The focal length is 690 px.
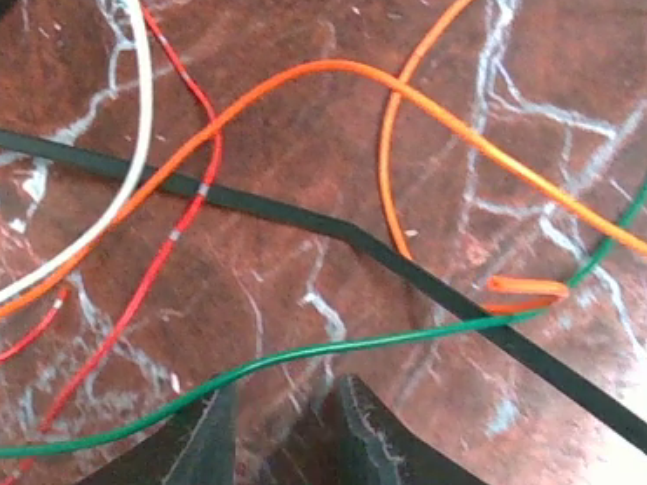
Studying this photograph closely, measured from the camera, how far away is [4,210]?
17.1 centimetres

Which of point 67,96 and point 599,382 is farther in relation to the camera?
point 67,96

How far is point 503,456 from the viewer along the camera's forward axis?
14.4 cm

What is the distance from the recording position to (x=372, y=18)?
190mm

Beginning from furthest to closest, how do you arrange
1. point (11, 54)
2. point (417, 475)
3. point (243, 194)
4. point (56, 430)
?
1. point (11, 54)
2. point (243, 194)
3. point (56, 430)
4. point (417, 475)

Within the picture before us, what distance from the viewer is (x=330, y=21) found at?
19.0cm

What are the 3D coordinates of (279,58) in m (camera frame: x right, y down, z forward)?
(-0.012, -0.049, 0.186)

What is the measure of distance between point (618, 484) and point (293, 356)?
74 millimetres

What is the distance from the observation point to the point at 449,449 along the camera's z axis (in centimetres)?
14.5

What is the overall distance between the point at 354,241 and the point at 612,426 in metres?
0.07

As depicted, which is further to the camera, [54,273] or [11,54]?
[11,54]

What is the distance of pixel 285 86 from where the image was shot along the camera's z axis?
183 mm

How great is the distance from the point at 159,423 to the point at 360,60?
4.17 inches

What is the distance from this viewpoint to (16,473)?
14.5 cm

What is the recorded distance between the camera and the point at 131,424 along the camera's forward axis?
0.15 metres

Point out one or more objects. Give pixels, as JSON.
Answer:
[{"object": "black zip tie", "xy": [250, 201]}]

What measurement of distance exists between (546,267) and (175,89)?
0.10 metres

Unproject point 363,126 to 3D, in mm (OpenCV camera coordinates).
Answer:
(10, -29, 177)
